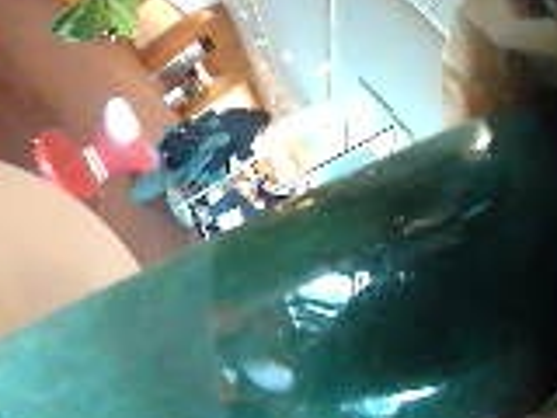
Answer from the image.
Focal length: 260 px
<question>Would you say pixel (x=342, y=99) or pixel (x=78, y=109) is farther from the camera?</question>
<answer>pixel (x=342, y=99)</answer>
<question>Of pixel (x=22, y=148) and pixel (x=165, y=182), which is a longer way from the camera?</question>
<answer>pixel (x=165, y=182)</answer>
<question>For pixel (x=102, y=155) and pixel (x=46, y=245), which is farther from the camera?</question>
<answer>pixel (x=102, y=155)</answer>
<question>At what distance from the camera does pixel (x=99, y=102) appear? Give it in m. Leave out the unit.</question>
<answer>2.59</answer>
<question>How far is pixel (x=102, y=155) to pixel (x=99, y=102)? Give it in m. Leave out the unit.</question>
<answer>2.01</answer>
